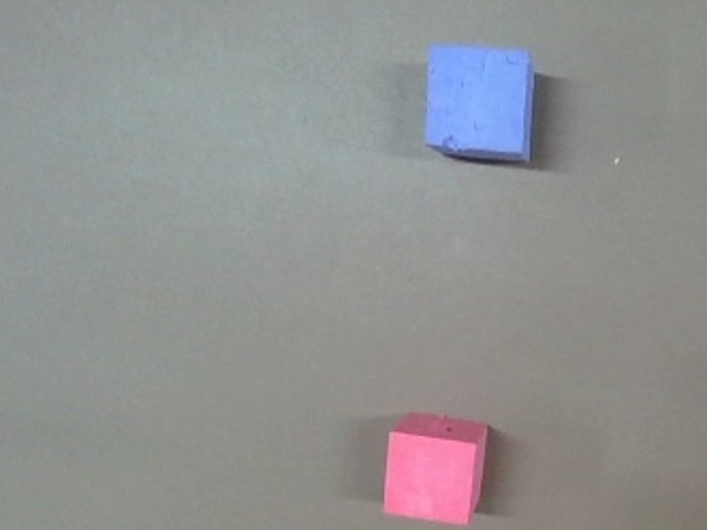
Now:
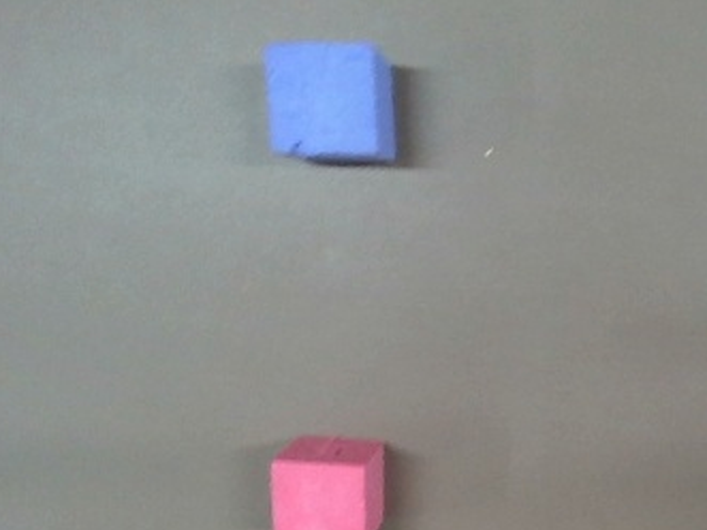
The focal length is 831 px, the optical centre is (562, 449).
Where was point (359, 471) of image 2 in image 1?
[471, 447]
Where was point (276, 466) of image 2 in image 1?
[393, 437]
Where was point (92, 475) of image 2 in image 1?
[211, 433]
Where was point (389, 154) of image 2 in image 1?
[526, 155]
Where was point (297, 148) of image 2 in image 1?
[448, 142]
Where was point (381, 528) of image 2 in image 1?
[478, 507]
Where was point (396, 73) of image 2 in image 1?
[538, 81]
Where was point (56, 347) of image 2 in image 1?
[193, 310]
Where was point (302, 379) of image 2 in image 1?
[418, 359]
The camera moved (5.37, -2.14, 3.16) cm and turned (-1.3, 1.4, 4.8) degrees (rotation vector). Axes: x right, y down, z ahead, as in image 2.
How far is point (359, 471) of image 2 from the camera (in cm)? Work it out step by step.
Match in image 1: (471, 447)
Lens distortion: small
With the camera's turn undone = (471, 447) rotated by (1.3, -1.4, -4.8) degrees = (450, 437)
Disparity in x = 450 - 359 = 91 px
Pixels from centre = 450 - 562 = -112 px
Depth = (focal length · move right - pixels from centre · move ahead) / disparity = (831 · 5.37 - (-112) · 3.16) / 91 = (4462.47 - (-353.92)) / 91 = 4816.39 / 91 = 52.9 cm
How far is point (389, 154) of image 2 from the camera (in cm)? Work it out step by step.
Match in image 1: (526, 155)
Lens distortion: small
With the camera's turn undone = (526, 155) rotated by (1.3, -1.4, -4.8) degrees = (480, 138)
Disparity in x = 480 - 389 = 91 px
Pixels from centre = 480 - 562 = -82 px
Depth = (focal length · move right - pixels from centre · move ahead) / disparity = (831 · 5.37 - (-82) · 3.16) / 91 = (4462.47 - (-259.12)) / 91 = 4721.59 / 91 = 51.9 cm
